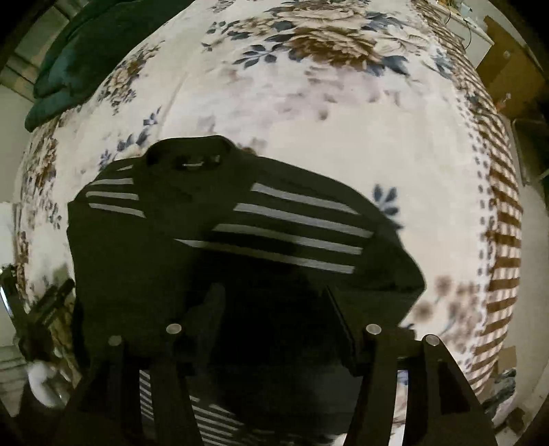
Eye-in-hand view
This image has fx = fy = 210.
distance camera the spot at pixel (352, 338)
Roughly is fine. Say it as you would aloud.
Three inches
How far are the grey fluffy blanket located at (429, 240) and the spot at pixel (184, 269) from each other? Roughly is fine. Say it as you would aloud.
No grey fluffy blanket visible
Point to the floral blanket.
(343, 137)
